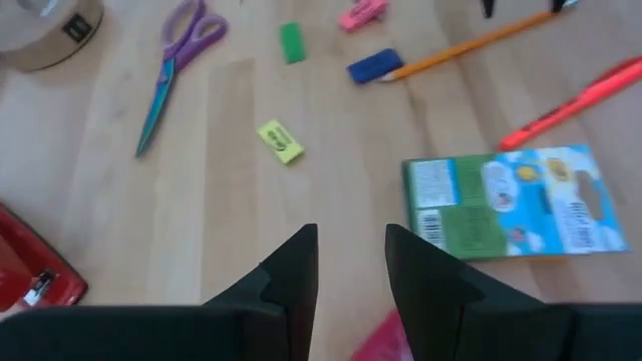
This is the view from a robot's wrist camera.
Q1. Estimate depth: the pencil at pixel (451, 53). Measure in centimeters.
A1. 29 centimeters.

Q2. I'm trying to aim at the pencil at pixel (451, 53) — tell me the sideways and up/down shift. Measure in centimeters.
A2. Right 10 centimeters and up 7 centimeters.

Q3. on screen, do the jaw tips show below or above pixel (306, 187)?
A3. Below.

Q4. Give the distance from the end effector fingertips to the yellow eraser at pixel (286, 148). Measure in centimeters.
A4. 18 centimeters.

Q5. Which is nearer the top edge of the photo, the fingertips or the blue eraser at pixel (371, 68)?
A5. The blue eraser at pixel (371, 68).

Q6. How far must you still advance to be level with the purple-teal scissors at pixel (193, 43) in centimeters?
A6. 28 centimeters.

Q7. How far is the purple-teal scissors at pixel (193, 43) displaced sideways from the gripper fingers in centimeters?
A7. Left 15 centimeters.

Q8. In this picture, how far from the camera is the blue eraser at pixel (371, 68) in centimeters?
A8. 29 centimeters.

